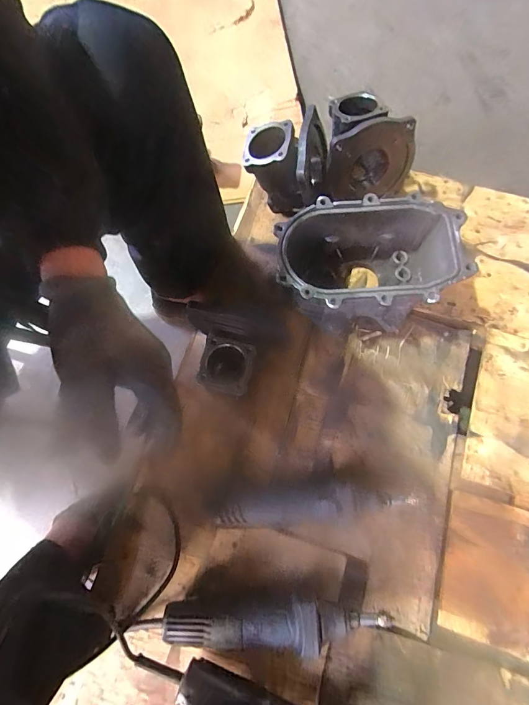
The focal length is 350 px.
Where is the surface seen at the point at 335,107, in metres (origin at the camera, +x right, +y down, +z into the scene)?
(0.115, -0.397, 0.568)

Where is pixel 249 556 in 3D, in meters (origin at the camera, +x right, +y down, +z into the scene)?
(-0.021, 0.292, 0.503)

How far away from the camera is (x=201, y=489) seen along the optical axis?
519 mm

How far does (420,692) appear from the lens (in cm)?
45.6

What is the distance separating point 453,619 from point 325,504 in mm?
236

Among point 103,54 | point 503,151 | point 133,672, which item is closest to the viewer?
point 103,54

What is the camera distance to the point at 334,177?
598 millimetres

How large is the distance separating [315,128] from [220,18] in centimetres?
67.8

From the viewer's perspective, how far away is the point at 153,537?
0.491 m

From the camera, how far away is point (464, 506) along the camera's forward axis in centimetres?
52.2

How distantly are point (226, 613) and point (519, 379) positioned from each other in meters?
0.552

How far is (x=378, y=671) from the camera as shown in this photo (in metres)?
0.465

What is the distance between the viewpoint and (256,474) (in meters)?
0.536

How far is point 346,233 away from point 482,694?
65.9 cm

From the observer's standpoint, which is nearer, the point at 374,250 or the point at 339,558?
the point at 339,558

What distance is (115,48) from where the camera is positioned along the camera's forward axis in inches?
11.28

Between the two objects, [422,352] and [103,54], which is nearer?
[103,54]

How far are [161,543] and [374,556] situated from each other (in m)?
0.302

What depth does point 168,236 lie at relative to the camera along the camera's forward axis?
0.496 m

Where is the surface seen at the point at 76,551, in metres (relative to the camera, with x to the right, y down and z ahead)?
(-0.259, 0.274, 0.484)

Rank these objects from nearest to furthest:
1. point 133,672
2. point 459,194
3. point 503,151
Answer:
point 133,672, point 459,194, point 503,151

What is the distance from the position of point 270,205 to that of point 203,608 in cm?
64.3

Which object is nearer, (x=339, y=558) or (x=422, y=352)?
(x=339, y=558)
